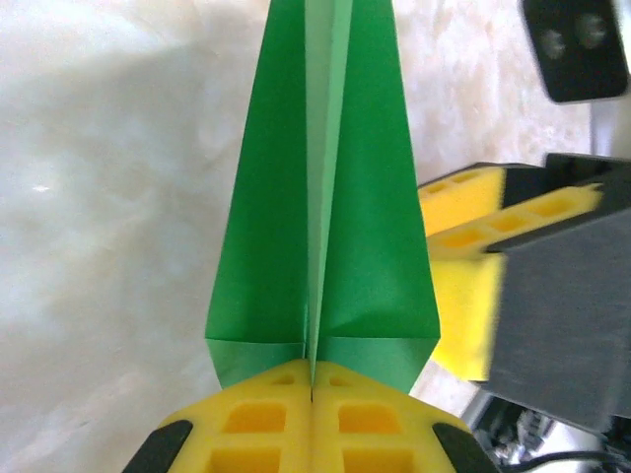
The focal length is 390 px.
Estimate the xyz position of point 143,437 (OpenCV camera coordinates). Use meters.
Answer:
(-0.056, 0.067, 0.130)

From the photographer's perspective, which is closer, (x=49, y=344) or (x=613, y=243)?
(x=613, y=243)

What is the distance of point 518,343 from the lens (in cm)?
9.0

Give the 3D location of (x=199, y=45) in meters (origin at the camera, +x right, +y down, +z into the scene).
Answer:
(-0.037, -0.066, 0.131)

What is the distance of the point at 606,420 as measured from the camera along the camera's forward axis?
95mm

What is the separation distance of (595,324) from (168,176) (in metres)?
0.126

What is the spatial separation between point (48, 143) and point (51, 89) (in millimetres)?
15

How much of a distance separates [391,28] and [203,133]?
0.074 metres

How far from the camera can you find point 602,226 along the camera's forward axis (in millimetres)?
82

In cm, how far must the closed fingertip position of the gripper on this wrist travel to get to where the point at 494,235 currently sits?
5.7

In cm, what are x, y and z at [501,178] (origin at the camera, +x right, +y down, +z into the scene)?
(7.1, -2.3, 14.3)

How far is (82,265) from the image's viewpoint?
113 mm

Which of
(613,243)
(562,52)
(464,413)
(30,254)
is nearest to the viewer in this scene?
(613,243)

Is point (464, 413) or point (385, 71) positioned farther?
point (464, 413)

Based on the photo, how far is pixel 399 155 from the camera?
0.283 ft

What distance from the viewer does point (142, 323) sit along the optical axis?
0.127 metres

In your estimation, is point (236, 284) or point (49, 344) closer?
point (236, 284)

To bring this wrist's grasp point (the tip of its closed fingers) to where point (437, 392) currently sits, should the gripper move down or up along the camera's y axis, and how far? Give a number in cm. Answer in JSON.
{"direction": "down", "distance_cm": 7.1}

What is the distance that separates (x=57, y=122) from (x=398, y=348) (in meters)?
0.108

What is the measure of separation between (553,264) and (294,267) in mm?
57

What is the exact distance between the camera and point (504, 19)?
0.282 meters

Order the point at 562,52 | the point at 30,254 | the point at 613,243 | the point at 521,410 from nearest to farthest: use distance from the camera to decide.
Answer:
the point at 613,243
the point at 30,254
the point at 562,52
the point at 521,410

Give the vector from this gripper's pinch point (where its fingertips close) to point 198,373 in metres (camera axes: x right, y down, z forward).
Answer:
(-0.041, 0.015, 0.048)

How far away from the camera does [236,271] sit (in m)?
0.087

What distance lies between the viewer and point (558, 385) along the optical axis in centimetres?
9.3

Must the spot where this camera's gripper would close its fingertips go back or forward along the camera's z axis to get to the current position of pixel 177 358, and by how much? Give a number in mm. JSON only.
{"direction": "forward", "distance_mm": 42}

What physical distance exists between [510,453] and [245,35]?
38.8 cm
